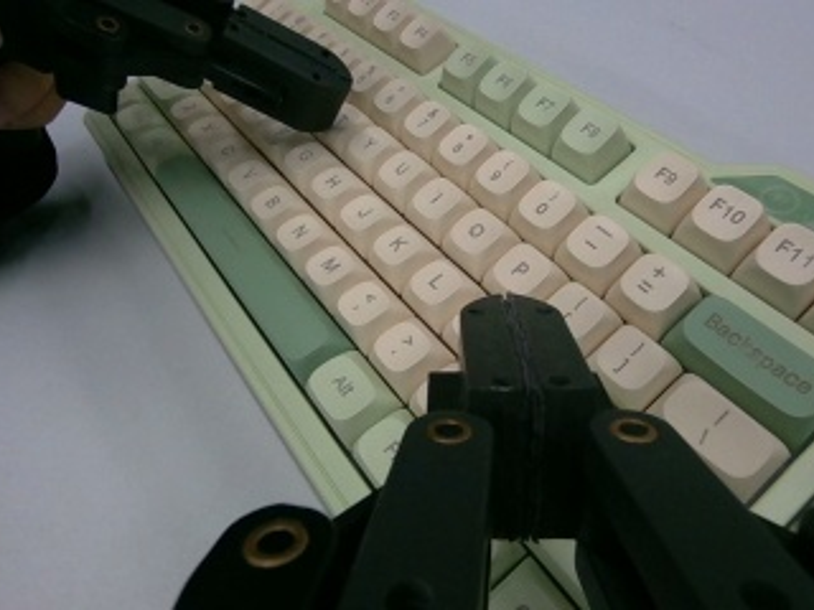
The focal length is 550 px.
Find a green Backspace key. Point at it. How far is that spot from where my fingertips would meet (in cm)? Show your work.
Where the fingertips would meet: pixel (500, 347), depth: about 11.2 cm
Green Backspace key: pixel (756, 354), depth: about 12.1 cm
Forward = object depth - fingertip depth = 12.1 - 11.2 = 0.9 cm
Right of the fingertips: about 5.7 cm
Down from the fingertips: about 0.2 cm
Total distance = sqrt(forward^2 + right^2 + down^2) = sqrt(0.9^2 + 5.7^2 + 0.2^2) = 5.8 cm
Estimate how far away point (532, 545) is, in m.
0.099
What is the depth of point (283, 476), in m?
0.159
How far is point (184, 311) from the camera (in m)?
0.201
